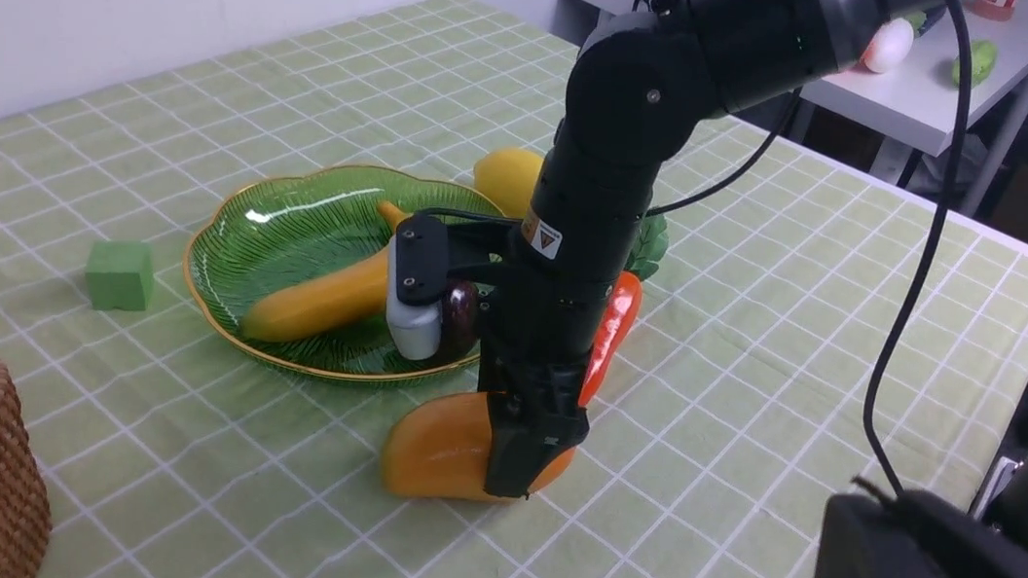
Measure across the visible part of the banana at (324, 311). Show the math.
Physical size ≈ 3.5 cm
Edge pixels: (311, 281), (332, 329)
Apparent size = √((332 - 311)² + (329 - 281)²) = 52 px
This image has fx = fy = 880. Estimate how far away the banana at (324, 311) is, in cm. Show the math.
Depth = focal length · physical size / apparent size = 880 · 3.5 / 52 = 59.2 cm
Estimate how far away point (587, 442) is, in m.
0.563
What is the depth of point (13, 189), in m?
0.672
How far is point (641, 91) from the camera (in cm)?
35.8
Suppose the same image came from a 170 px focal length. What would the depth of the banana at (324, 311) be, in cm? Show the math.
Depth = focal length · physical size / apparent size = 170 · 3.5 / 52 = 11.4 cm
